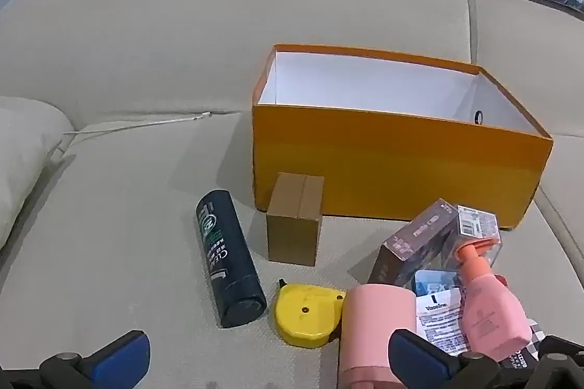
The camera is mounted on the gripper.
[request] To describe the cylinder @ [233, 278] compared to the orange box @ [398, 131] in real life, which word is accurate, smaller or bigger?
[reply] smaller
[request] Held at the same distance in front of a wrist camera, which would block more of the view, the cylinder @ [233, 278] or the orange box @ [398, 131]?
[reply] the orange box
